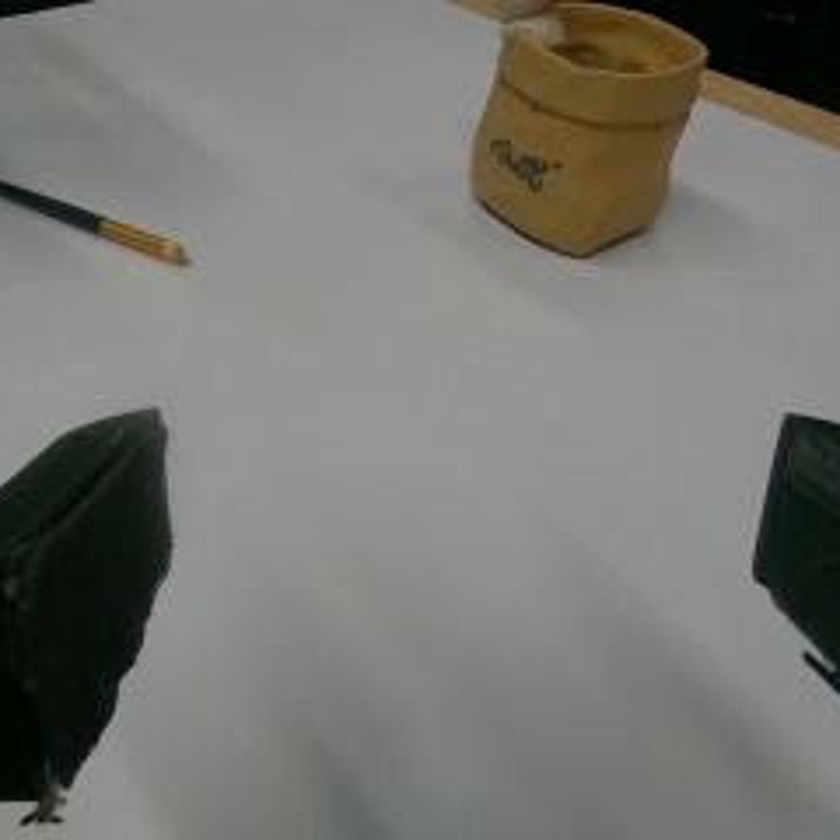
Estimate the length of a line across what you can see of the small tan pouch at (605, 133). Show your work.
Real span ≈ 7.9 cm
Edge pixels: (482, 113), (675, 145)
Span in the image = sqrt((675 - 482)^2 + (145 - 113)^2) = 196 px
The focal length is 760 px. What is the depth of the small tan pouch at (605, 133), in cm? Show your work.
Depth = focal length * real span / span in the image = 760 * 7.9 / 196 = 30.6 cm
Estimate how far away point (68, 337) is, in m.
0.279
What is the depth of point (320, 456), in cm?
23.9
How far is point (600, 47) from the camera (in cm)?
32.2
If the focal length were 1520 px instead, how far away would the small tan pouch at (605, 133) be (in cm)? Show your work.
Depth = focal length * real span / span in the image = 1520 * 7.9 / 196 = 61.3 cm
